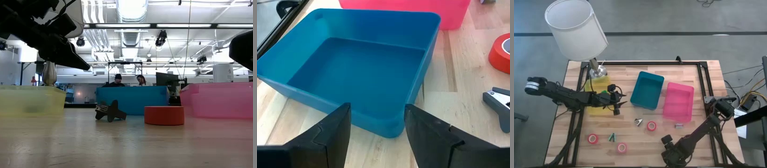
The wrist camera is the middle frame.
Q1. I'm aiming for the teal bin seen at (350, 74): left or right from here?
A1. left

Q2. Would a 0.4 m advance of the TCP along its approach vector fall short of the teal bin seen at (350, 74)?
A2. No.

